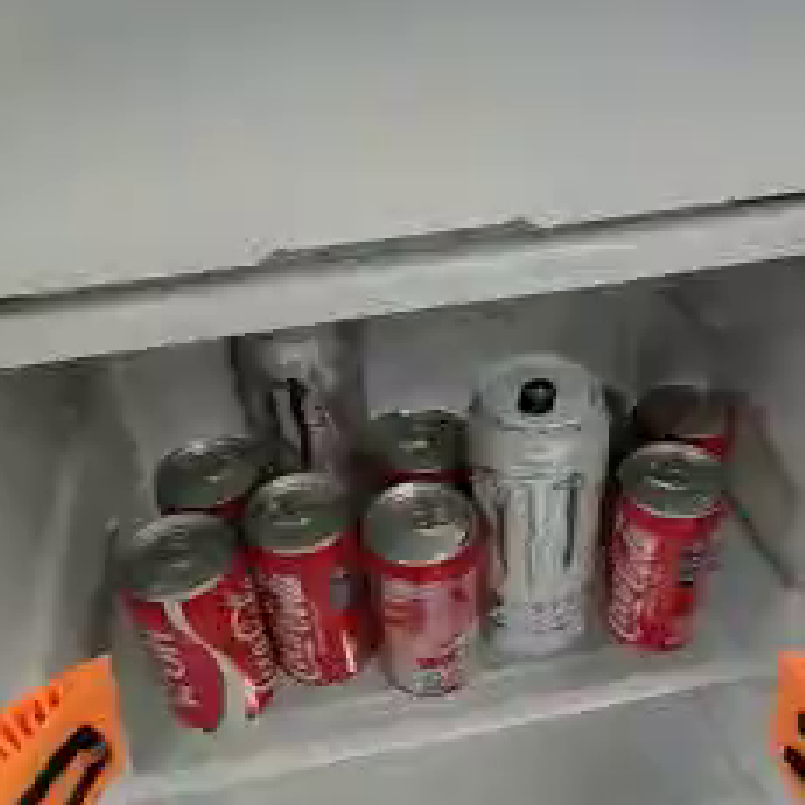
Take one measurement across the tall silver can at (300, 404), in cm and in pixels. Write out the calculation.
Real size: about 6.2 cm
Opposite edges: (249, 413), (363, 394)
Size in the image = sqrt((363 - 249)^2 + (413 - 394)^2) = 116 px
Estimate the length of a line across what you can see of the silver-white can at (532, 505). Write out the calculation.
Real size: about 5.8 cm
Opposite edges: (477, 505), (603, 505)
Size in the image = 603 - 477 = 126 px
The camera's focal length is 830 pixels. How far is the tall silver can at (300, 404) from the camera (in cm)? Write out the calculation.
Depth = focal length * real size / size in the image = 830 * 6.2 / 116 = 44.4 cm
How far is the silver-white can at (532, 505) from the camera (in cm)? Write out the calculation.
Depth = focal length * real size / size in the image = 830 * 5.8 / 126 = 38.2 cm
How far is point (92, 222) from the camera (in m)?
0.223
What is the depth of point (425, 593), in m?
0.380
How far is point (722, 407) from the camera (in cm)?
44.3
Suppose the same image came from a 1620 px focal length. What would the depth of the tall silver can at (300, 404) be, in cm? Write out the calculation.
Depth = focal length * real size / size in the image = 1620 * 6.2 / 116 = 86.6 cm
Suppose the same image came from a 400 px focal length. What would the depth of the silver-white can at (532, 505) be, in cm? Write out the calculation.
Depth = focal length * real size / size in the image = 400 * 5.8 / 126 = 18.4 cm
